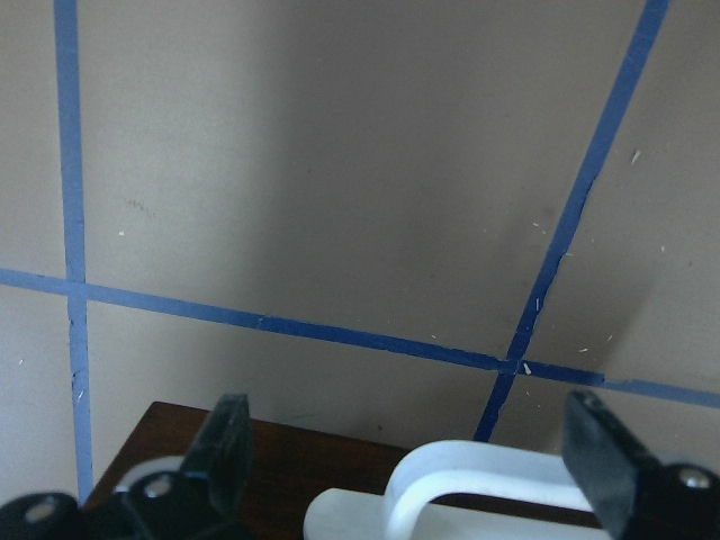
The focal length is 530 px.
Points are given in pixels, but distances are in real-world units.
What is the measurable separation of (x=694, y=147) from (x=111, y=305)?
30.3cm

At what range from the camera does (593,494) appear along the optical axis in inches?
4.86

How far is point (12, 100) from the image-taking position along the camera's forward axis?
23.9 cm

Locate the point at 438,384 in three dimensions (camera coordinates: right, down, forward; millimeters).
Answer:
(40, 66, 303)

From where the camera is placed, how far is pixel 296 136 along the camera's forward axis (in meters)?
0.24

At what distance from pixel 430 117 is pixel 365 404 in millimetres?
168

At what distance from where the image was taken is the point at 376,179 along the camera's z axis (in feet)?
0.83

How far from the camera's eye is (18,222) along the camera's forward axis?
0.27m

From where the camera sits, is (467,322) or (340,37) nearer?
(340,37)

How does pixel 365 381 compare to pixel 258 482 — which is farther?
pixel 365 381

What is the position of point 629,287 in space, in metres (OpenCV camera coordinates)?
(0.136, 0.010, 0.274)

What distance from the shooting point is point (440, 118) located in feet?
0.78

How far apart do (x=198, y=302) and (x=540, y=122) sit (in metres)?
0.20

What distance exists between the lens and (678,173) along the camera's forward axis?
24.7 cm

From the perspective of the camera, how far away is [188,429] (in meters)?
0.18

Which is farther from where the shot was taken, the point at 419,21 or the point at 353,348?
the point at 353,348

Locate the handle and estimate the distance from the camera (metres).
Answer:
(478, 469), 0.139 metres

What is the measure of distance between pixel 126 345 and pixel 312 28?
19.8cm
